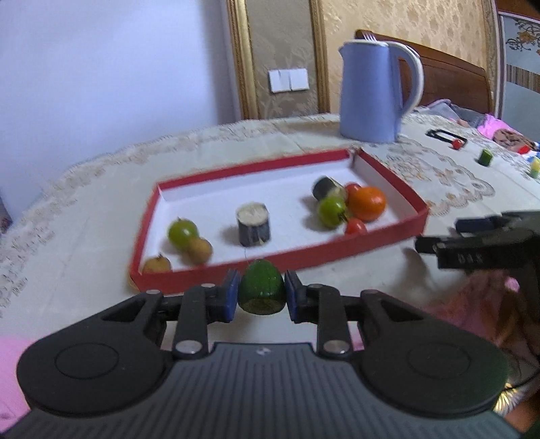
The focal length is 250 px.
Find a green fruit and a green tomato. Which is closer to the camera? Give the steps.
Green fruit: pixel (261, 288), depth ≈ 12.5 cm
Green tomato: pixel (330, 211), depth ≈ 26.4 cm
Depths: 12.5 < 26.4
Answer: green fruit
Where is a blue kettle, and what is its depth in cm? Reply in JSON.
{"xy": [372, 110], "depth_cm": 47.0}
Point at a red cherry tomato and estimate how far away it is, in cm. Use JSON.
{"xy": [355, 226], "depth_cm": 23.9}
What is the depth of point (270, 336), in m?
0.178
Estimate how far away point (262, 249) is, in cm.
26.1
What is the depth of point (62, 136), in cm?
74.8
